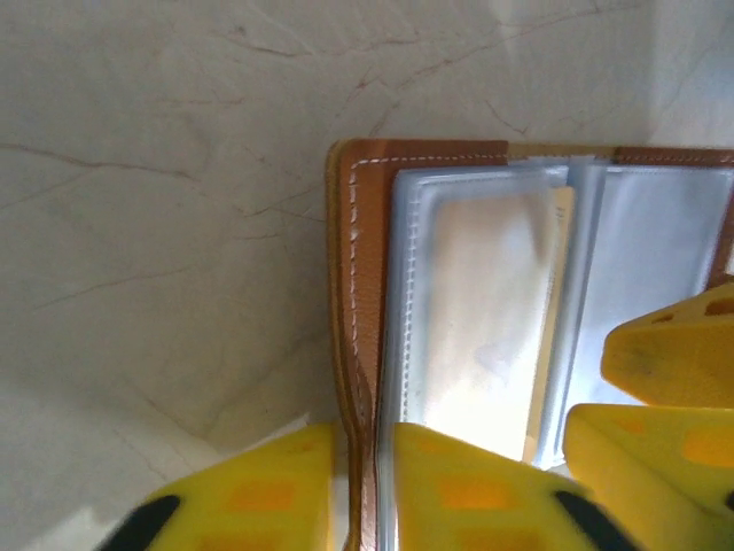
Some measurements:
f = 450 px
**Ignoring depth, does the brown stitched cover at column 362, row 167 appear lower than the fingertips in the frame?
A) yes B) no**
B) no

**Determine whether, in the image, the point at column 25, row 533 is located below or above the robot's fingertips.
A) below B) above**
A) below

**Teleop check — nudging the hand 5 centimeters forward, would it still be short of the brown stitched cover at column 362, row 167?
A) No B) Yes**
A) No

